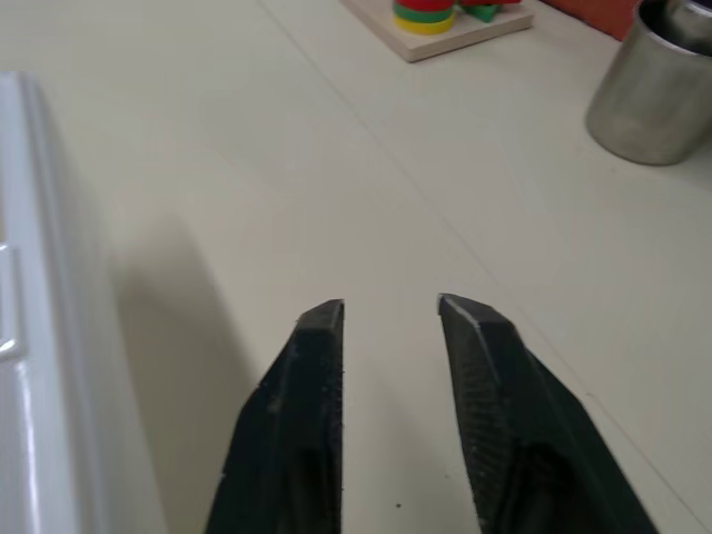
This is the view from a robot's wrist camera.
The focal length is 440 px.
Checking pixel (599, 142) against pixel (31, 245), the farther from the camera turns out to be pixel (599, 142).
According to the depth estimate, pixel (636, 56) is 11.1 inches from the camera.
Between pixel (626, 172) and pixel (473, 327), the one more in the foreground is pixel (473, 327).
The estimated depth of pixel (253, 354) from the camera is 8.6 inches.
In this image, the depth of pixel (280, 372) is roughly 2.8 inches.
